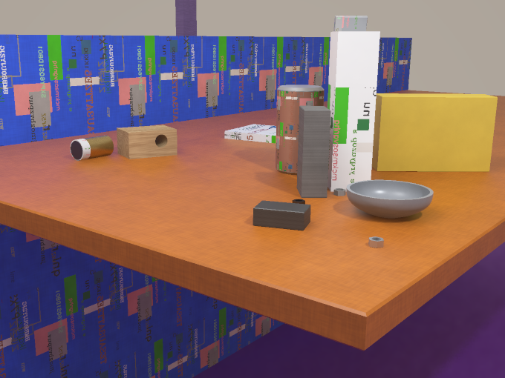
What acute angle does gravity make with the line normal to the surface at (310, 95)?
89 degrees
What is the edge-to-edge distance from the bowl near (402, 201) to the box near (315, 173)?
4.3cm
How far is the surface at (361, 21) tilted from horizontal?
74 degrees
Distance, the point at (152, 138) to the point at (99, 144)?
8.3cm
